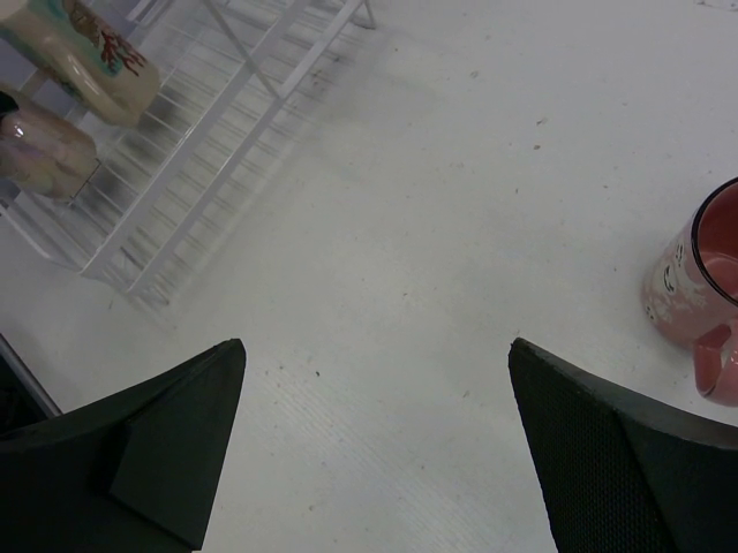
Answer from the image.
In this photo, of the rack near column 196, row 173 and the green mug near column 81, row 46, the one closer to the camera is the green mug.
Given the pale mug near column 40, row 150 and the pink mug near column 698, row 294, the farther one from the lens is the pale mug.
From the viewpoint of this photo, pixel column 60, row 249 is 54.5 cm away.
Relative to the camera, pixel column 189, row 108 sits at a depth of 56.0 cm.
